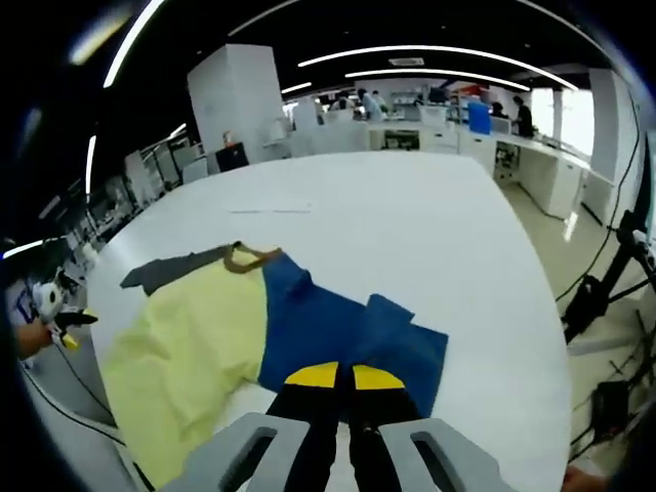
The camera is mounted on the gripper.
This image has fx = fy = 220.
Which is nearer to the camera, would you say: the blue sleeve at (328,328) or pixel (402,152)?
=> The blue sleeve at (328,328) is in front.
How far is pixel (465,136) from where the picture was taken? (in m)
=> Close to 1.571 m.
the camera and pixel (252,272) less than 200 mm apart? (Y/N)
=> N
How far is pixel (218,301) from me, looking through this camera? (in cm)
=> Close to 28.7 cm.
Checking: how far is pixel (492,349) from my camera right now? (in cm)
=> Roughly 17.5 cm from the viewpoint.
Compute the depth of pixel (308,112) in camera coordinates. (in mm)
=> Approximately 2027 mm.
